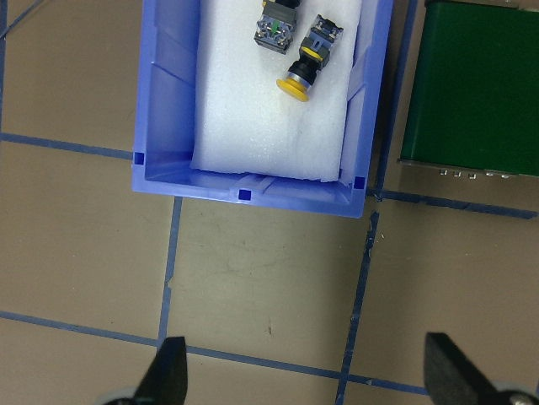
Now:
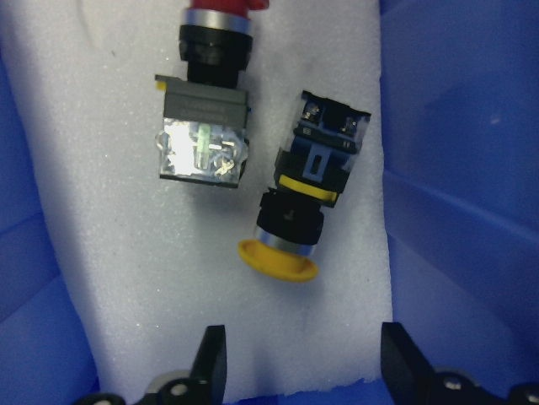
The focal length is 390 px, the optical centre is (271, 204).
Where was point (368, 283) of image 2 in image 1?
[334, 125]
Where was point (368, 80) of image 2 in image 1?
[352, 25]
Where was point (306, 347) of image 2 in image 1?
[297, 151]
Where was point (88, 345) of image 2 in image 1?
[194, 126]
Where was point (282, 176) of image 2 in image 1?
[302, 47]
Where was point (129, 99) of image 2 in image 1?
[247, 12]
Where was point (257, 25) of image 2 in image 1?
out of view
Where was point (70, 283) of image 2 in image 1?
[197, 89]
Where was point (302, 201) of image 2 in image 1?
[308, 61]
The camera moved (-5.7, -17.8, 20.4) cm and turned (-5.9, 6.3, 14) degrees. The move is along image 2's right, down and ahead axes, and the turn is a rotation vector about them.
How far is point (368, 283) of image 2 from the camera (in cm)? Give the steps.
Match in image 1: (334, 125)
Lens distortion: small
Without the rotation = (334, 125) rotated by (5.9, -6.3, -14) degrees = (266, 75)
Shift in y = 75 - 283 = -208 px
Pixels from centre = 75 - 204 = -129 px
Depth = (focal length * move down - pixels from centre * move ahead) / shift = (390 * (-17.8) - (-129) * 20.4) / (-208) = (-6942 - (-2631.6)) / (-208) = -4310.4 / (-208) = 20.7 cm
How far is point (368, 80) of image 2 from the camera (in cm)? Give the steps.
Match in image 1: (352, 25)
Lens distortion: small
Without the rotation = (352, 25) rotated by (5.9, -6.3, -14) degrees = (259, -34)
Shift in y = -34 - 80 = -114 px
Pixels from centre = -34 - 204 = -238 px
Depth = (focal length * move down - pixels from centre * move ahead) / shift = (390 * (-17.8) - (-238) * 20.4) / (-114) = (-6942 - (-4855.2)) / (-114) = -2086.8 / (-114) = 18.3 cm
